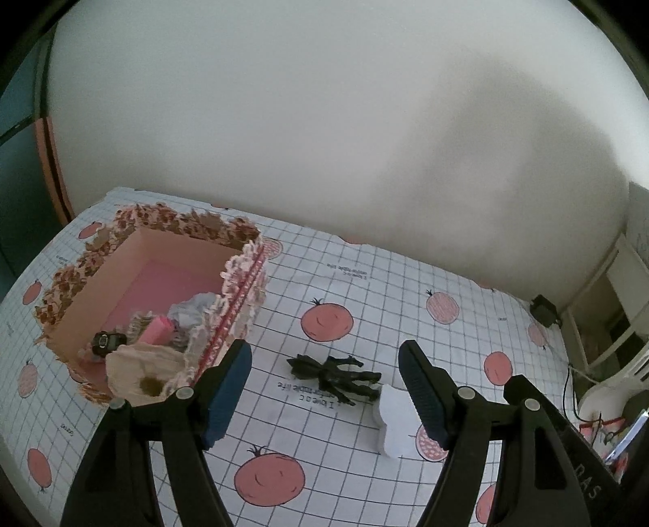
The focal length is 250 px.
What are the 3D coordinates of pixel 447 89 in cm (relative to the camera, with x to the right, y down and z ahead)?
(20.5, -31.1, 28.3)

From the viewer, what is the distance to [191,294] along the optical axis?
12.69 inches

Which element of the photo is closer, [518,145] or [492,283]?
[518,145]

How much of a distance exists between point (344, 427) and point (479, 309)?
0.326m

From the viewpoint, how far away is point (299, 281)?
377mm

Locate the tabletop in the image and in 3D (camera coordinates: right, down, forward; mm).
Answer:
[357, 478], at (36, 211, 199)

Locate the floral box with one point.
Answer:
(247, 283)

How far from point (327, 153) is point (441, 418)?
17.99 inches

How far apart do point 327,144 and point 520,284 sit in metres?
0.553

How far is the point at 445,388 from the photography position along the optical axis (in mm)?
74

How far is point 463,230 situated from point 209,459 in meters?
0.559

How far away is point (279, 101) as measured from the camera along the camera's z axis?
37.2cm

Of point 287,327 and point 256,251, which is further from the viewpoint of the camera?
point 287,327

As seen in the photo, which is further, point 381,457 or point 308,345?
point 308,345

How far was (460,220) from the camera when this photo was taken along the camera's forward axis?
1.427 feet

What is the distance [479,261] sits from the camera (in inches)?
18.83

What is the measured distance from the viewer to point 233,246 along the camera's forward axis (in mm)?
298

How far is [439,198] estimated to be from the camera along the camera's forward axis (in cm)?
42.1

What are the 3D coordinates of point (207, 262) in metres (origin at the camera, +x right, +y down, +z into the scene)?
(-0.163, -0.023, 0.324)
